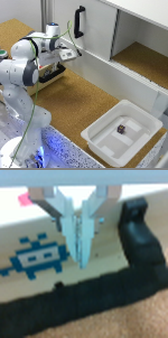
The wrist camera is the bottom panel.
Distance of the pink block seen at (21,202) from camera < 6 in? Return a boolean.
False

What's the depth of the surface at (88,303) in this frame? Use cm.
16.0

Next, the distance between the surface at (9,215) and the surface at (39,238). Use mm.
34

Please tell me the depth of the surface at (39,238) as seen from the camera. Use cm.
19.5

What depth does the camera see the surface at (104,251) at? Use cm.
24.9

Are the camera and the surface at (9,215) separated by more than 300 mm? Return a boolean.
False

